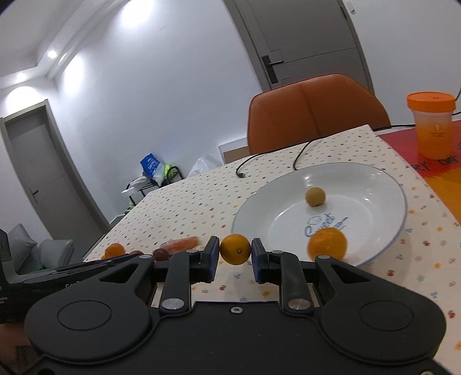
Prompt: Tell which is farther away: the white plate near column 365, row 203 or the small orange fruit near column 234, row 247.
Response: The white plate

Prompt: Planning a pinch grasp on the small orange fruit near column 234, row 247: how wide is it (cm)?
Response: Approx. 2.0 cm

